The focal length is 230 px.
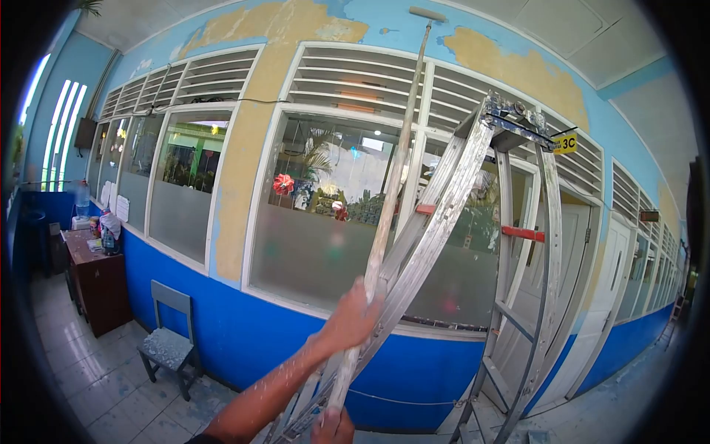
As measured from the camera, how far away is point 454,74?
1.07 meters

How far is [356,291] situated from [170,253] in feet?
5.75

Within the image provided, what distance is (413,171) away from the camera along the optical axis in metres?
1.08

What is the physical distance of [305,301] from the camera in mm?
1182

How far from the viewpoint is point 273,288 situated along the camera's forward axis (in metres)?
1.18

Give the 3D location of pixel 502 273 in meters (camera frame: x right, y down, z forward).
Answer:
(0.555, 0.224, 0.725)

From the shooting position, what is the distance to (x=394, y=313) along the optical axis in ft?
1.49

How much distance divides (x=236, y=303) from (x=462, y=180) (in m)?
1.36

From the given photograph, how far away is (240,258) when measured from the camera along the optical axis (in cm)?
116.6

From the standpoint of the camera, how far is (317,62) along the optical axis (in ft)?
3.93

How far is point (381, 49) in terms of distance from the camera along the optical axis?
107.3 centimetres

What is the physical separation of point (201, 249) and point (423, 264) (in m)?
1.40

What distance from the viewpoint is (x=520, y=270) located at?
1.05 meters

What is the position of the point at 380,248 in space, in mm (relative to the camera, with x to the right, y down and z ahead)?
(39, 57, 388)

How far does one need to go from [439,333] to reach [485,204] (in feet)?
8.86

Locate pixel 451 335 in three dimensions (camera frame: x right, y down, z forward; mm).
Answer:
(528, 679, 1072)

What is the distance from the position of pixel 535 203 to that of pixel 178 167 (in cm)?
555.8
